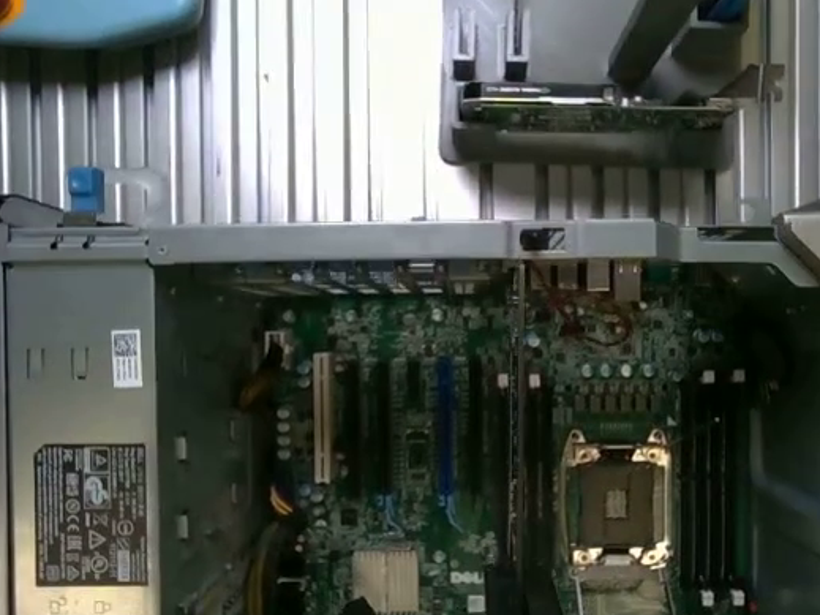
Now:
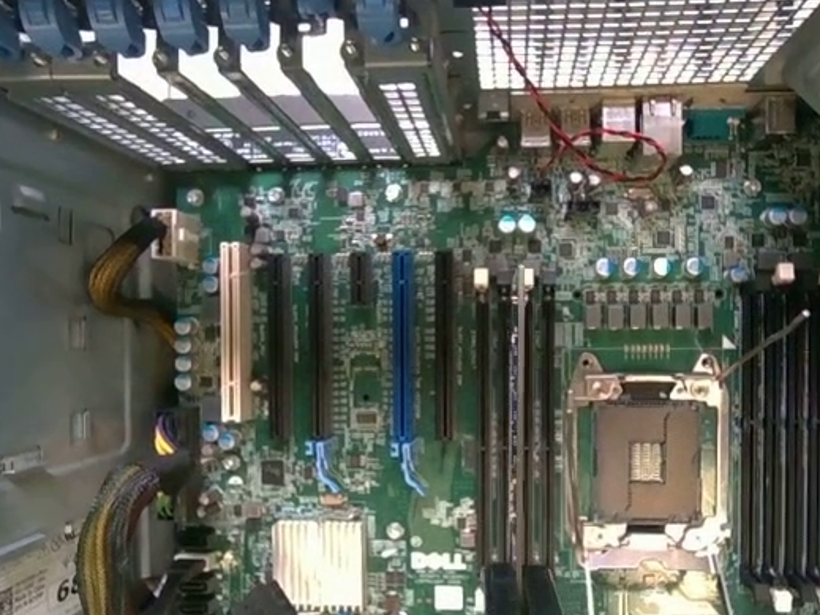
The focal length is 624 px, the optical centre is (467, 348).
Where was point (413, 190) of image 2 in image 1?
[451, 313]
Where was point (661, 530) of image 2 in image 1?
[626, 552]
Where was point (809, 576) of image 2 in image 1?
[726, 580]
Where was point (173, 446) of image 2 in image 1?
[287, 503]
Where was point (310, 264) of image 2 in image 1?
[380, 369]
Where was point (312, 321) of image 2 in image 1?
[379, 408]
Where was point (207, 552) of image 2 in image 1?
[301, 576]
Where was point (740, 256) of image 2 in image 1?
[679, 362]
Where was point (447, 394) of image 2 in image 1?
[477, 459]
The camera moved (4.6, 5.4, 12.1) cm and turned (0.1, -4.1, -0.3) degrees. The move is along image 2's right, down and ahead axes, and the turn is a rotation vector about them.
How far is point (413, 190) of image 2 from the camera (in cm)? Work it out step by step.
In image 1: (451, 313)
Lens distortion: small
Corrected for the turn = (451, 313) rotated by (-0.1, 4.1, 0.3) degrees = (496, 314)
Shift in y = 314 - 190 = 124 px
Pixels from centre = 314 - 348 = -34 px
Depth = (focal length * move down - pixels from centre * move ahead) / shift = (624 * 5.4 - (-34) * 12.1) / 124 = (3369.6 - (-411.4)) / 124 = 3781 / 124 = 30.5 cm
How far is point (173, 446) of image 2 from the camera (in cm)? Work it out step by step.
In image 1: (287, 503)
Lens distortion: small
Corrected for the turn = (287, 503) rotated by (-0.1, 4.1, 0.3) degrees = (334, 501)
Shift in x = 334 - 173 = 161 px
Pixels from centre = 334 - 467 = -133 px
Depth = (focal length * move right - pixels from centre * move ahead) / shift = (624 * 4.6 - (-133) * 12.1) / 161 = (2870.4 - (-1609.3)) / 161 = 4479.7 / 161 = 27.8 cm
